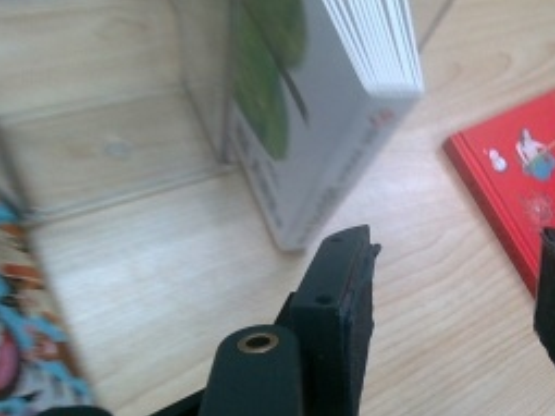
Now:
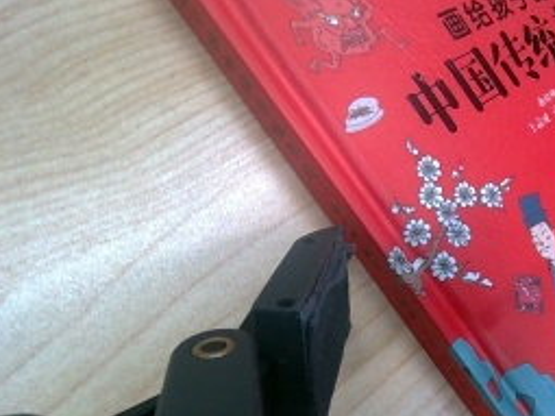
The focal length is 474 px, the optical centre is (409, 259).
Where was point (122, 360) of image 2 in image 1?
[469, 262]
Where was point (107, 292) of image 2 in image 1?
[466, 239]
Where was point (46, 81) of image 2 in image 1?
[450, 166]
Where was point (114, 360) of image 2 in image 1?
[467, 261]
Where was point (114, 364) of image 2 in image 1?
[467, 262]
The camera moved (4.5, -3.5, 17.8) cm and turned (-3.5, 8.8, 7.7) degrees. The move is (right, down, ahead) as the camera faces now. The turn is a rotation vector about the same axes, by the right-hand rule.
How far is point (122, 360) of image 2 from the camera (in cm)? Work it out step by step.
Match in image 1: (469, 262)
Lens distortion: small
With the camera's turn undone = (469, 262) rotated by (3.5, -8.8, -7.7) degrees = (394, 230)
Parallax in x = 394 − 122 = 272 px
Pixels from centre = 394 − 409 = -15 px
Depth = (focal length × move right − pixels from centre × move ahead) ÷ parallax = (474 × 4.5 − (-15) × 17.8) ÷ 272 = (2133 − (-267)) ÷ 272 = 2400 ÷ 272 = 8.8 cm
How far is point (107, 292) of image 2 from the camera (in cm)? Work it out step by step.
Match in image 1: (466, 239)
Lens distortion: small
With the camera's turn undone = (466, 239) rotated by (3.5, -8.8, -7.7) degrees = (388, 208)
Parallax in x = 388 − 107 = 281 px
Pixels from centre = 388 − 409 = -21 px
Depth = (focal length × move right − pixels from centre × move ahead) ÷ parallax = (474 × 4.5 − (-21) × 17.8) ÷ 281 = (2133 − (-373.8)) ÷ 281 = 2506.8 ÷ 281 = 8.9 cm
